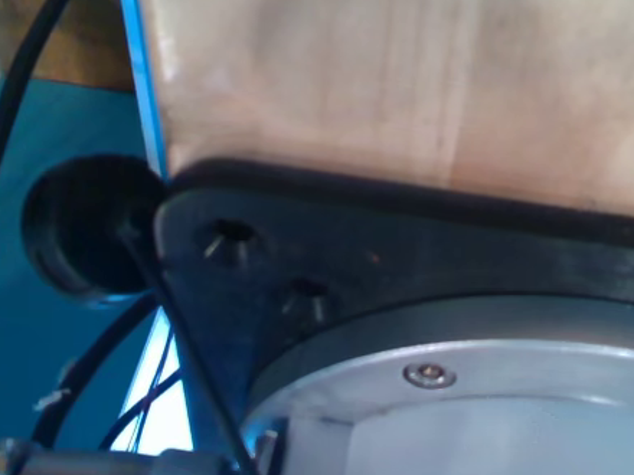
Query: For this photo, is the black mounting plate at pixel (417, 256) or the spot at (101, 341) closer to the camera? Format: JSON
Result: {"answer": "black mounting plate at pixel (417, 256)"}
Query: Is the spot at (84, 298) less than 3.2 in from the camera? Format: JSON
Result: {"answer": false}
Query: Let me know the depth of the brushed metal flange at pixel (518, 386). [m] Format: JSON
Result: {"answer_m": 0.137}
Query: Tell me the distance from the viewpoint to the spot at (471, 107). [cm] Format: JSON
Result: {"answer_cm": 11.4}
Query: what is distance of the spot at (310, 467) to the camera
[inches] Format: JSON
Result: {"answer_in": 5.8}
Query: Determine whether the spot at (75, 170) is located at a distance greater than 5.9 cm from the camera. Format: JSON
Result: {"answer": true}
